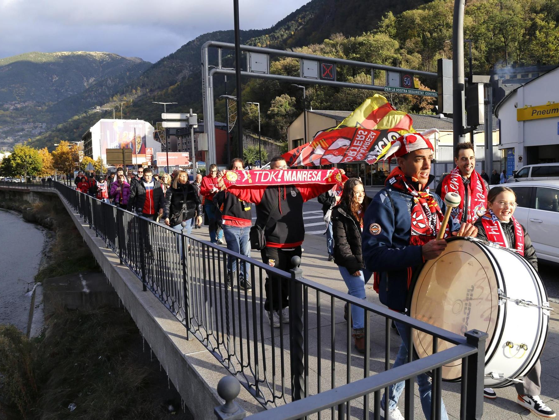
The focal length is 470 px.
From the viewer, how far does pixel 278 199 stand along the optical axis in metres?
5.21

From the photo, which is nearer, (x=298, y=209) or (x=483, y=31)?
(x=298, y=209)

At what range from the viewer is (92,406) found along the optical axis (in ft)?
18.6

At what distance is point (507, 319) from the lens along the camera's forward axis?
7.49 feet

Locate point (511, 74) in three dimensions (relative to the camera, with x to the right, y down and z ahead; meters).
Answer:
(24.74, -14.42, 49.04)

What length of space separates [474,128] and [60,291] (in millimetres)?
11591

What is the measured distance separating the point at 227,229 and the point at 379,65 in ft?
48.4

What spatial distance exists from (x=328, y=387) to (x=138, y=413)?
260 centimetres

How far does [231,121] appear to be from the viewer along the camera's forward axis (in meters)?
60.2

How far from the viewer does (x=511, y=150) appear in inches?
1082

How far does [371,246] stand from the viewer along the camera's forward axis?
8.95 feet

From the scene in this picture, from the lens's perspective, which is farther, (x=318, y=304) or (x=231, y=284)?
(x=231, y=284)

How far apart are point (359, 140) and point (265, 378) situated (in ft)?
19.5

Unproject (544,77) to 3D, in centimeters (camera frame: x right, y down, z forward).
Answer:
(1277, -636, 2215)

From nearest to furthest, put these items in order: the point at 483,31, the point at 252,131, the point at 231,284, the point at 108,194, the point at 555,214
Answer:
the point at 231,284
the point at 555,214
the point at 108,194
the point at 483,31
the point at 252,131

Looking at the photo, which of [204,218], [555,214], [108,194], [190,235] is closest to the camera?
[190,235]

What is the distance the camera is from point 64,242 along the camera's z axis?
22.6 meters

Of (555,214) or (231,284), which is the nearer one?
(231,284)

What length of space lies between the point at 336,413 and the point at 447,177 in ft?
8.95

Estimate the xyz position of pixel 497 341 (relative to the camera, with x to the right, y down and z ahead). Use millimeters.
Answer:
(1080, 648, 2280)

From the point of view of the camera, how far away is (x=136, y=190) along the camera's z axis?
12.3m

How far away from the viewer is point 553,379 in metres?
3.76

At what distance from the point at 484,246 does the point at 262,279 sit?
135 cm
